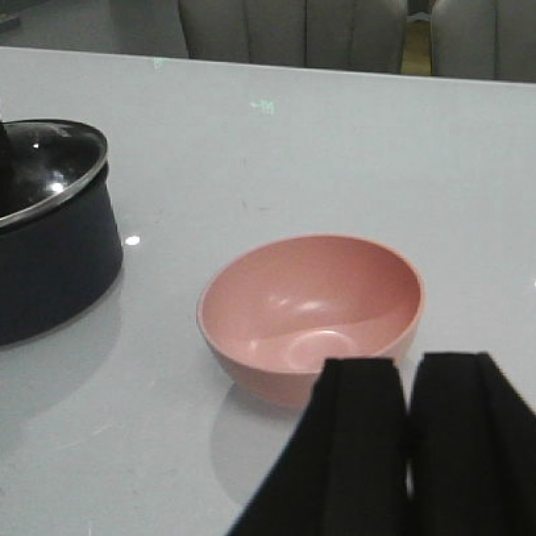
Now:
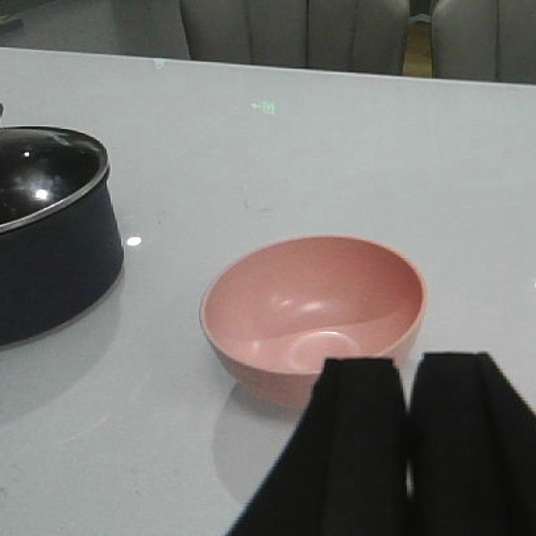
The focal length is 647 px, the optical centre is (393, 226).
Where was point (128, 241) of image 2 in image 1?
[127, 240]
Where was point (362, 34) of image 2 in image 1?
[361, 33]
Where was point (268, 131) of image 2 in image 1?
[266, 130]
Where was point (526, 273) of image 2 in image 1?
[524, 272]
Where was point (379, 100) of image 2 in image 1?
[378, 99]
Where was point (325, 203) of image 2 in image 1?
[324, 202]
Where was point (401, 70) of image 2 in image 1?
[399, 69]
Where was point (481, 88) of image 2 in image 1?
[480, 87]
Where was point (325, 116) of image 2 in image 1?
[324, 115]
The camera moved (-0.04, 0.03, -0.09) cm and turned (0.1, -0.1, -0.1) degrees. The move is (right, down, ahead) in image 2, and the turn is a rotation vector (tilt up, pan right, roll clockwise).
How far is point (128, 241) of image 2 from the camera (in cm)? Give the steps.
Same point in image 1: (127, 240)
Lens distortion: small
With the camera's turn undone = (127, 240) rotated by (-0.1, 0.1, 0.1) degrees = (128, 241)
Parallax in x = 128 - 128 = 0 px, too small to triangulate
Depth ≈ 54.7 cm
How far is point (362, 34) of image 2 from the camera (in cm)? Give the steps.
Same point in image 1: (361, 33)
Lens distortion: small
With the camera's turn undone = (361, 33) rotated by (-0.1, 0.1, 0.1) degrees = (362, 34)
Parallax in x = 362 - 362 = 0 px, too small to triangulate
Depth ≈ 130.9 cm
